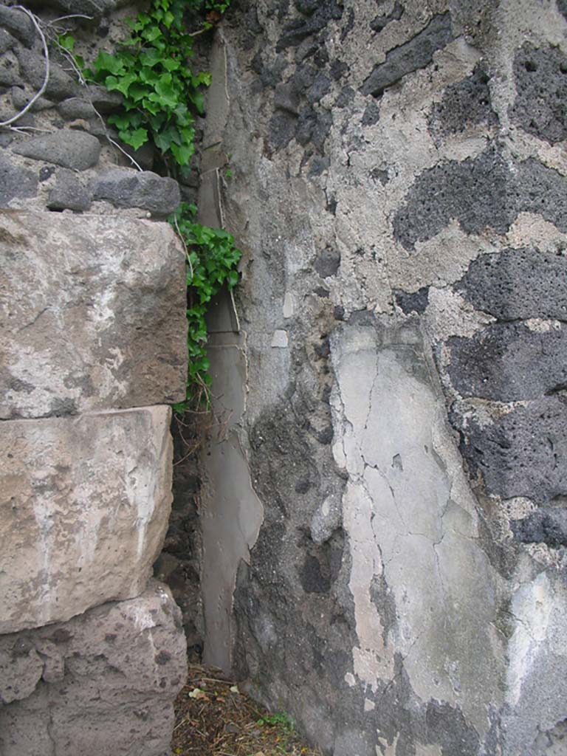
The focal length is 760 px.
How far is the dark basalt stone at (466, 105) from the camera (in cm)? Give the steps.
Edge pixels: (428, 127), (495, 112)
Real size ≈ 18.1 cm
Apparent size = √((495 - 428)² + (127 - 112)²) = 69 px
Distance from the camera = focal length × real size / apparent size = 760 × 18.1 / 69 = 199.4 cm
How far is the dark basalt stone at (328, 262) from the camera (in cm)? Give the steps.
Edge pixels: (326, 246), (326, 278)
Real size ≈ 9.4 cm
Apparent size = 278 - 246 = 32 px
Distance from the camera = focal length × real size / apparent size = 760 × 9.4 / 32 = 223.2 cm
